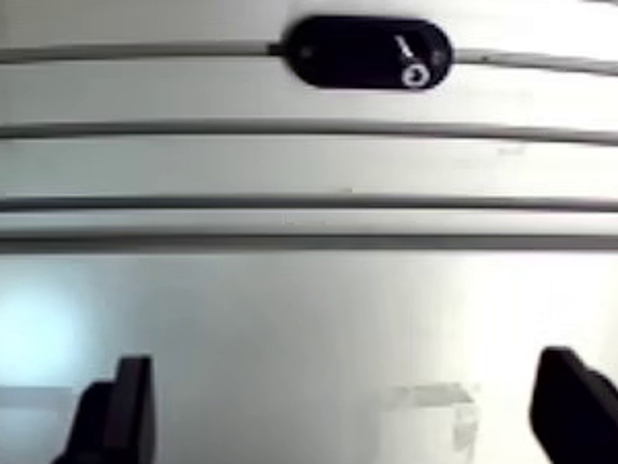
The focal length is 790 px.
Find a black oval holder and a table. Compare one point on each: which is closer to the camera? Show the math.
Black oval holder: at (369, 52), depth ≈ 46.2 cm
Table: at (161, 308), depth ≈ 53.7 cm
Depths: 46.2 < 53.7
Closer to the camera: black oval holder
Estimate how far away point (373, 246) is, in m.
0.525
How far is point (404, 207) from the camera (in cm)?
52.1
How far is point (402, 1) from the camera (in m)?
0.461
